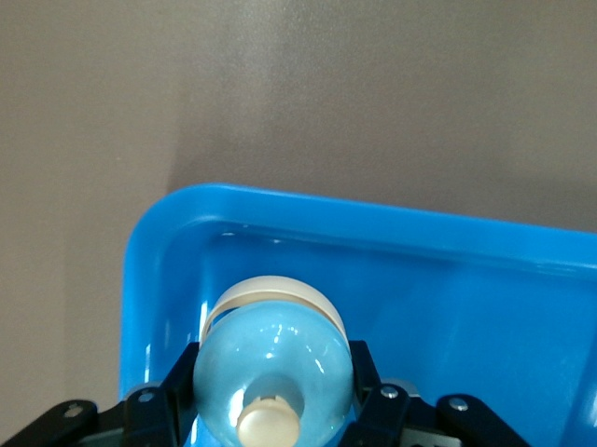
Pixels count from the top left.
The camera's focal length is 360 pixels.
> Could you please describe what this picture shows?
A black gripper is at a shiny, light blue rounded object with a cream rim and knob, above a bright blue tray on a plain greyish-brown surface.
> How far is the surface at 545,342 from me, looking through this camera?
It's roughly 0.174 m from the lens.
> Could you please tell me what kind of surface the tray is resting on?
It is on a plain, greyish-brown surface.
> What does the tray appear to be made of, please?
Smooth, glossy plastic
